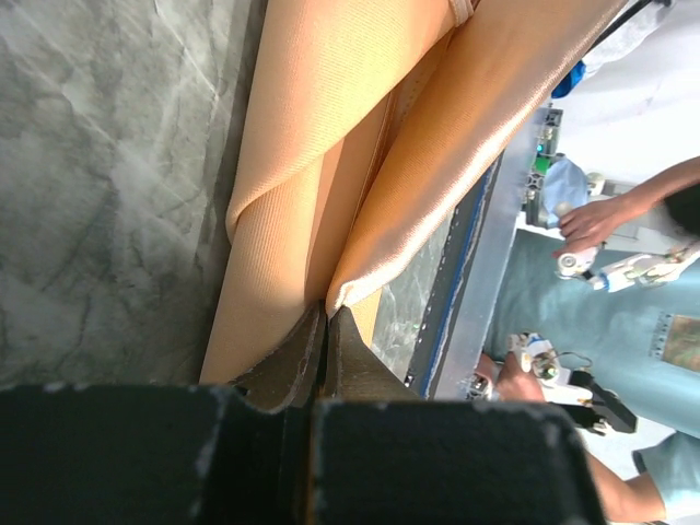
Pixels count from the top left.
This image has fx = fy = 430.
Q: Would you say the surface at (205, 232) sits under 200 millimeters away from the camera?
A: Yes
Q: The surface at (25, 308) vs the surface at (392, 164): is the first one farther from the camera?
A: No
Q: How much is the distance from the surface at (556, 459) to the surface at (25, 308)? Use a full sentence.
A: As the crow flies, the surface at (556, 459) to the surface at (25, 308) is 77 millimeters.
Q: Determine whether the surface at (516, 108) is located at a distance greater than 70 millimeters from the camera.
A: Yes
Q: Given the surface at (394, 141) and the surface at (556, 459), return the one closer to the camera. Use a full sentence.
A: Checking the surface at (394, 141) against the surface at (556, 459), the one with less depth is the surface at (556, 459).
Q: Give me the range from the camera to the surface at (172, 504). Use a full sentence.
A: Looking through the camera, the surface at (172, 504) is about 29 millimeters away.
